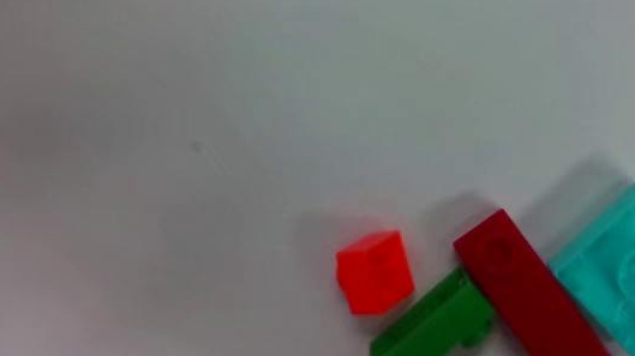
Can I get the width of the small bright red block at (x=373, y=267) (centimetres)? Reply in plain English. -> Approximately 1.8 cm.
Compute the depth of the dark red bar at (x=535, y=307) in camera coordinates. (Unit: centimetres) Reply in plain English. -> Estimated at 17.5 cm.
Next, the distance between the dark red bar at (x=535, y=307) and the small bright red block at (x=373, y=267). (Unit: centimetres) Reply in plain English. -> roughly 4.0 cm
